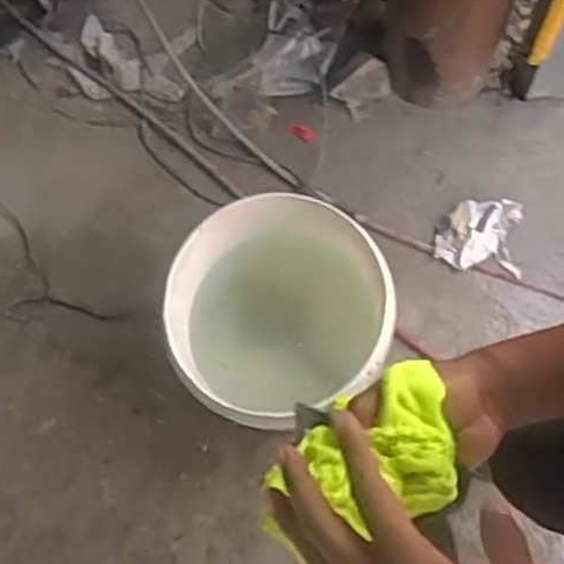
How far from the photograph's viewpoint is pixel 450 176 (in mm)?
1534

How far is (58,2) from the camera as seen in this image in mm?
1768

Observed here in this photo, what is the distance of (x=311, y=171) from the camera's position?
5.053ft

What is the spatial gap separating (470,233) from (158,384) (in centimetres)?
61.9

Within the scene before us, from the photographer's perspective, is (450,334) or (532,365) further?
(450,334)

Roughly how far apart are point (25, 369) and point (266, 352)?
46.4 centimetres

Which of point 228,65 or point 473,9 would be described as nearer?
point 473,9

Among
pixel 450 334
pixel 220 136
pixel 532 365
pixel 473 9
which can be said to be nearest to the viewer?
pixel 532 365

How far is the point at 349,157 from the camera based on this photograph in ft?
5.079

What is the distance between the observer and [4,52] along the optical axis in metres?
1.715

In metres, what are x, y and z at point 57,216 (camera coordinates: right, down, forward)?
(-0.431, -0.127, 1.565)

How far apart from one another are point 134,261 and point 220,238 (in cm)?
41.9

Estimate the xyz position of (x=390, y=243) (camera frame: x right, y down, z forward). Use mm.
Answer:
(198, -71, 1482)

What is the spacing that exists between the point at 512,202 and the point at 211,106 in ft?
2.007

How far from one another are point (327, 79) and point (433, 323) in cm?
52.5

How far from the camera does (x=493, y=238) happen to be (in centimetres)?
147.2

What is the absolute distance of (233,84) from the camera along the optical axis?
1.621m

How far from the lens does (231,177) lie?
1.556 metres

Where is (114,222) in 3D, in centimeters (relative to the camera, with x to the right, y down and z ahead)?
(-31.9, -11.5, 155.2)

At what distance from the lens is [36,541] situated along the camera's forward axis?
1393 mm

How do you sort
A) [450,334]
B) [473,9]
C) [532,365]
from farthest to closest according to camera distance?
[450,334], [473,9], [532,365]

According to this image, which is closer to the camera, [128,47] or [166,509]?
[166,509]

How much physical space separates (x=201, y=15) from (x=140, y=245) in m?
0.546
